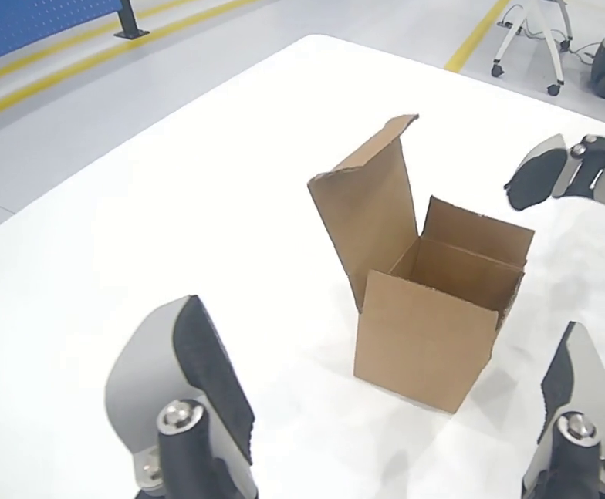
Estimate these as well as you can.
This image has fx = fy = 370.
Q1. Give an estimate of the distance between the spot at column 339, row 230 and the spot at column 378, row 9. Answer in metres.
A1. Around 3.442 m, point to point.

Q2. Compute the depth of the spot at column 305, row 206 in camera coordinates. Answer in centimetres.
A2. 40.5 cm from the camera.

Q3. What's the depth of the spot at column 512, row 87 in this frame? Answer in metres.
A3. 2.175 m or so.

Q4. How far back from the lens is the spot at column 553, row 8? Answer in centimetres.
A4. Depth: 308.5 cm.

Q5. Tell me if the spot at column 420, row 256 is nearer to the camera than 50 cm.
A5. Yes

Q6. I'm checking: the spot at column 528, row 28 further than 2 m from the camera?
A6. Yes

